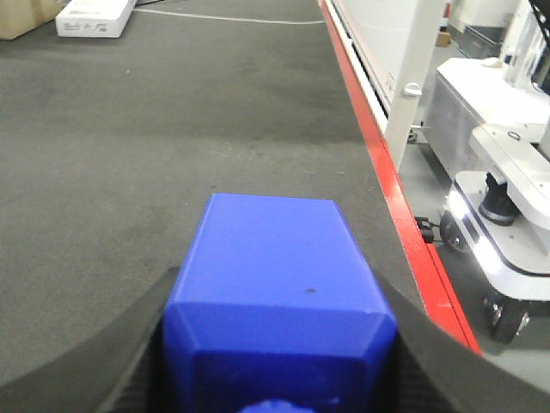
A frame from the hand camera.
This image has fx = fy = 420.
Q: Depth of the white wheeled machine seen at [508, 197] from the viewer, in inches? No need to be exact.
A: ~47 in
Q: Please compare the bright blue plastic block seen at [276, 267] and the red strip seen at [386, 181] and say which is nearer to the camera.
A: the bright blue plastic block
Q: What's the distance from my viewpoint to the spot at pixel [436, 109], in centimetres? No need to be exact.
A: ~205 cm
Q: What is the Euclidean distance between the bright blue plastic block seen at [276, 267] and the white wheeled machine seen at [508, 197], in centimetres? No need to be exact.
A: ~128 cm
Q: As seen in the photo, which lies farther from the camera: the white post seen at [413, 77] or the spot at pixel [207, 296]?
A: the white post seen at [413, 77]
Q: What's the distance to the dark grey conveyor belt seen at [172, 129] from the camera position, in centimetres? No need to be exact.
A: ~69 cm
